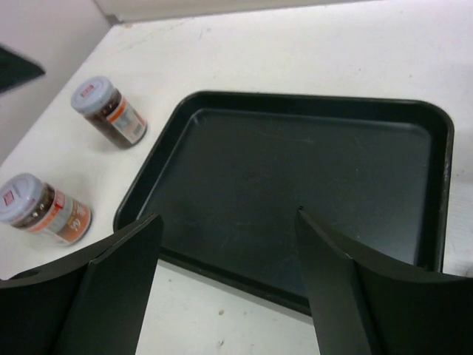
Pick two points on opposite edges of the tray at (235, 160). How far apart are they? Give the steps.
True size ~ 34.4 cm
Edges: (125, 196), (446, 211)
Size in the image = sqrt((446 - 125)**2 + (211 - 196)**2) = 321 px
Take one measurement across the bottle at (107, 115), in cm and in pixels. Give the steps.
True size ~ 5.6 cm
Edges: (96, 127), (124, 98)
Size in the image = sqrt((124 - 96)**2 + (127 - 98)**2) = 40 px
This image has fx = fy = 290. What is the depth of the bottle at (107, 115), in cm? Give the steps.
Depth = focal length * true size / size in the image = 290 * 5.6 / 40 = 40.6 cm
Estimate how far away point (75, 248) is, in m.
0.386
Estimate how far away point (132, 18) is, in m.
0.717
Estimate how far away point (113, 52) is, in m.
0.638
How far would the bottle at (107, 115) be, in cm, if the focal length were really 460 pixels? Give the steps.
Depth = focal length * true size / size in the image = 460 * 5.6 / 40 = 64.4 cm
